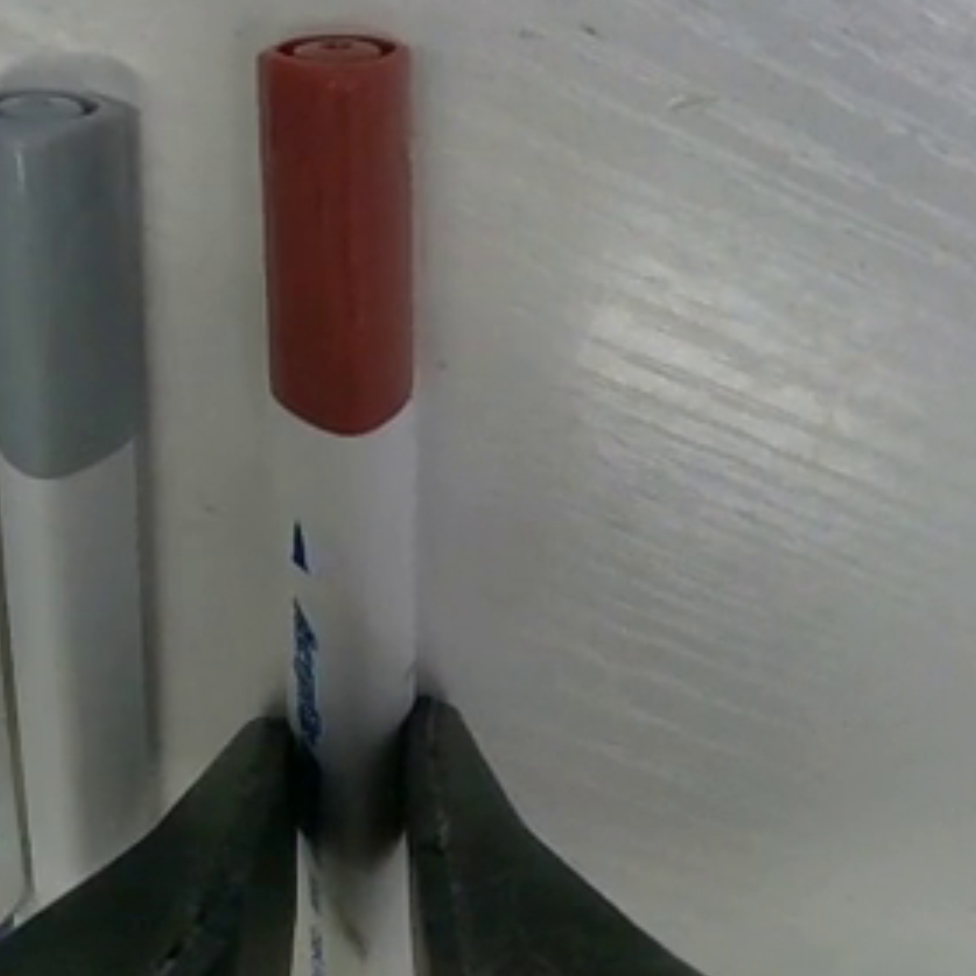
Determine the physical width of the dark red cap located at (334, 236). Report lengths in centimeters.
About 1.1 cm.
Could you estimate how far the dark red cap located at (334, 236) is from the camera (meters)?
The depth is 0.109 m.
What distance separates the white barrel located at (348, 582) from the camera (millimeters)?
It's about 128 mm away.
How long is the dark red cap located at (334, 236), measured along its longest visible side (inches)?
It's 1.3 in long.
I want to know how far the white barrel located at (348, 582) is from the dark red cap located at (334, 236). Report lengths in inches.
~1.3 in
